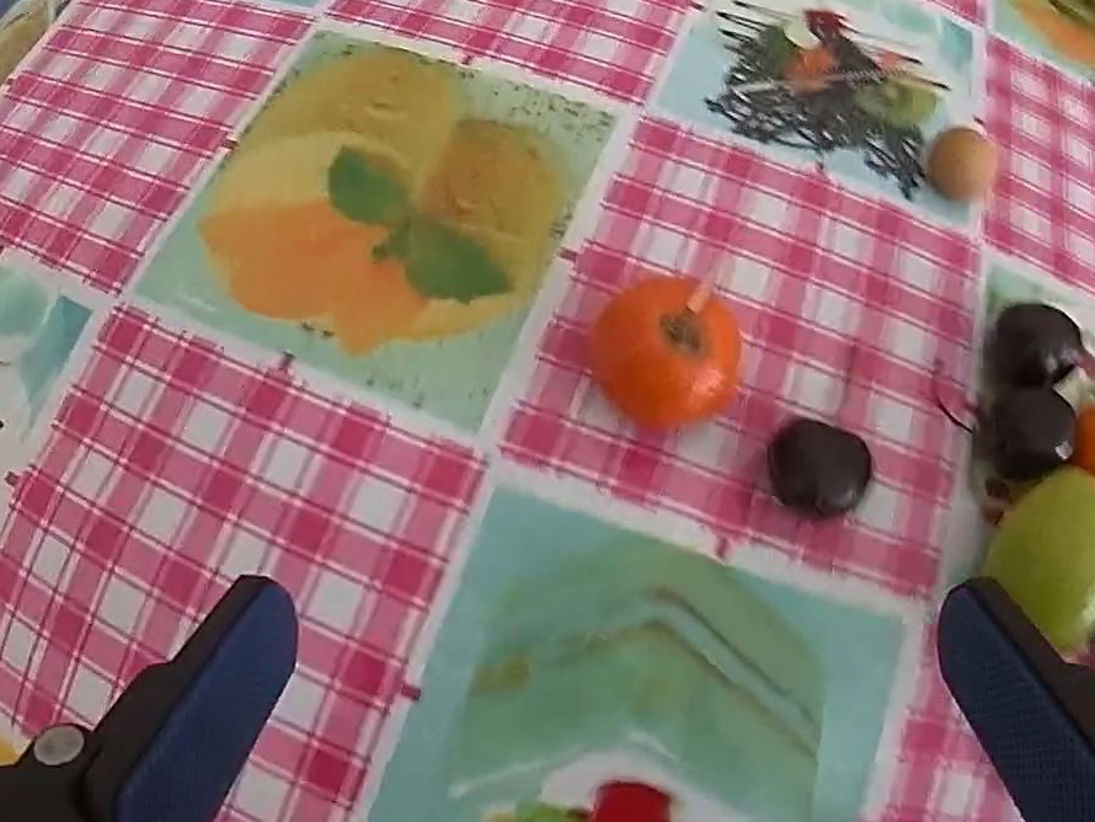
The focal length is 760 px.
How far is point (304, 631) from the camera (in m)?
0.163
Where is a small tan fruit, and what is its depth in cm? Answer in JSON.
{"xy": [963, 163], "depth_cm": 22.8}
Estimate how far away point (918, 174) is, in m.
0.247
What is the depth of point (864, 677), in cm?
17.6
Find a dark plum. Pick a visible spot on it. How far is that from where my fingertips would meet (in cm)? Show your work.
Where the fingertips would meet: at (612, 564), depth ≈ 13.1 cm
Dark plum: at (818, 466), depth ≈ 17.7 cm
Ahead = object depth - fingertip depth = 17.7 - 13.1 = 4.6 cm
Right of the fingertips ≈ 5.0 cm
Down from the fingertips ≈ -1.1 cm
Straight-line distance = √(ahead² + right² + down²) = √(4.6² + 5.0² + (-1.1)²) = 6.9 cm
